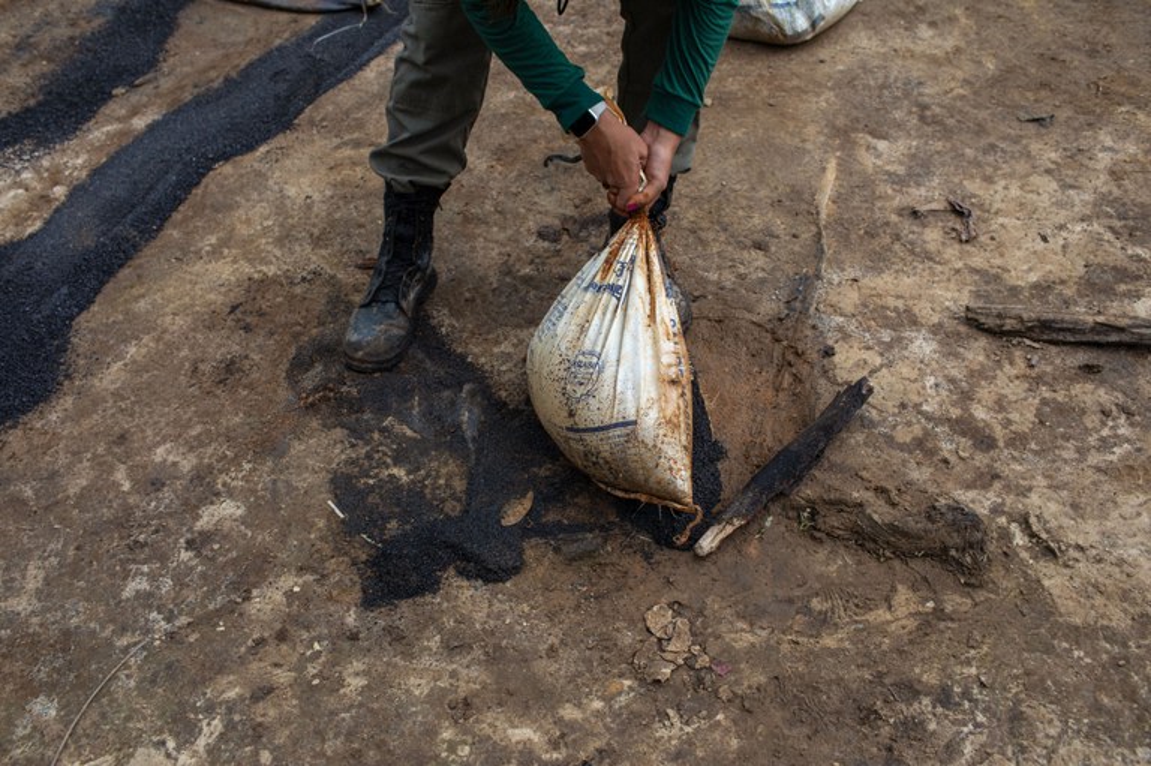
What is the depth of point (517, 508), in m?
2.389
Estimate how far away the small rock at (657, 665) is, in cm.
207.4
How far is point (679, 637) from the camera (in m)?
2.123
